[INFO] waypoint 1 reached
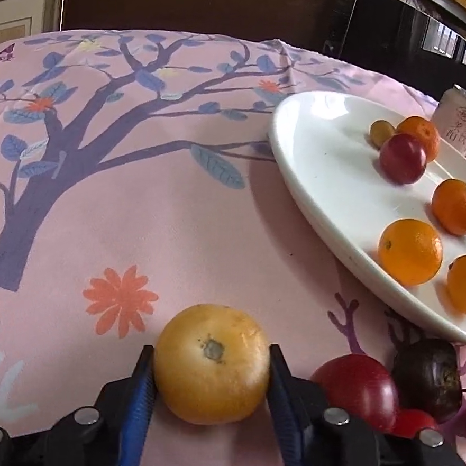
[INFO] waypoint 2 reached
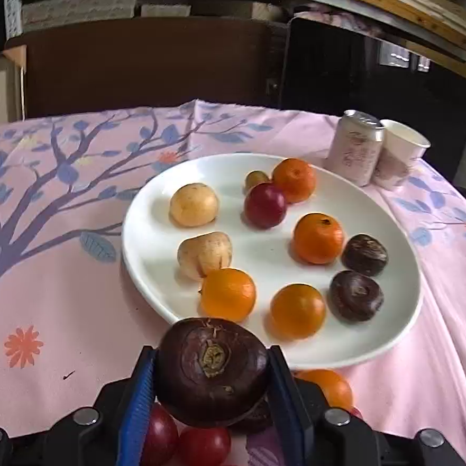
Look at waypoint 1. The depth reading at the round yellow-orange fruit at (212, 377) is 9.8 cm.
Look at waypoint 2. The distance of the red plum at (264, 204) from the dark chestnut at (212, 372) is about 20.3 cm.
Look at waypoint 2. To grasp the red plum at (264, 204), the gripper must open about 4.1 cm.
